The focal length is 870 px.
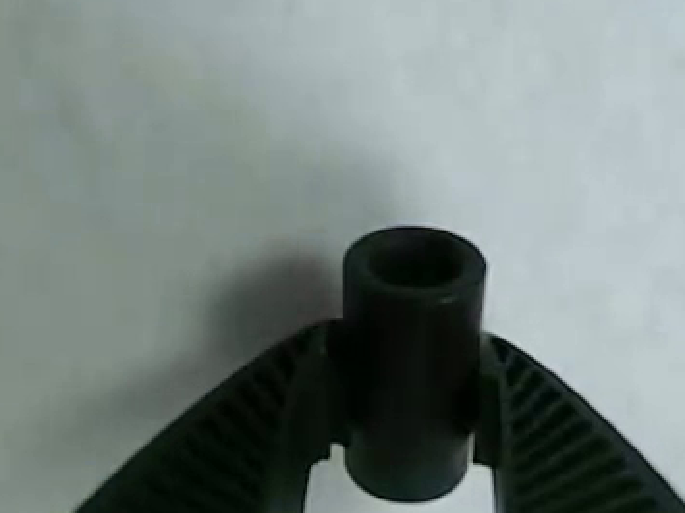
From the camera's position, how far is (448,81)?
0.445 feet

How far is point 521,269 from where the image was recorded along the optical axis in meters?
0.139

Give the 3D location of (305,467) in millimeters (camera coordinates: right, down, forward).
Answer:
(-5, 27, 115)

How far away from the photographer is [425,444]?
4.86 inches

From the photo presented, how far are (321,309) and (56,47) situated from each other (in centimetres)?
5.4

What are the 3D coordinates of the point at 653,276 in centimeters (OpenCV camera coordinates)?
(5.2, 0.3, 14.0)

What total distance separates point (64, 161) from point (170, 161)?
0.015 meters

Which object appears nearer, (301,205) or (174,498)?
(174,498)

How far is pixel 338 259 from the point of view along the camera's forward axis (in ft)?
0.447

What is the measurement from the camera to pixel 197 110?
133 mm

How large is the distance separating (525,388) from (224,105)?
6.1 centimetres

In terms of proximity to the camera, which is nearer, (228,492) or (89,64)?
(228,492)

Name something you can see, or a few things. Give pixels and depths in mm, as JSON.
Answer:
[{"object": "black cylindrical sleeve", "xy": [411, 350], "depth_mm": 115}]

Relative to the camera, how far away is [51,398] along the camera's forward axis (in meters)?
0.134

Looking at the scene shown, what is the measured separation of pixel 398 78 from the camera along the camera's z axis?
0.135m

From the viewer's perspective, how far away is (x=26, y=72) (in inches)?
5.14

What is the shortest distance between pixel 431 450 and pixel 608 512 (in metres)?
0.039
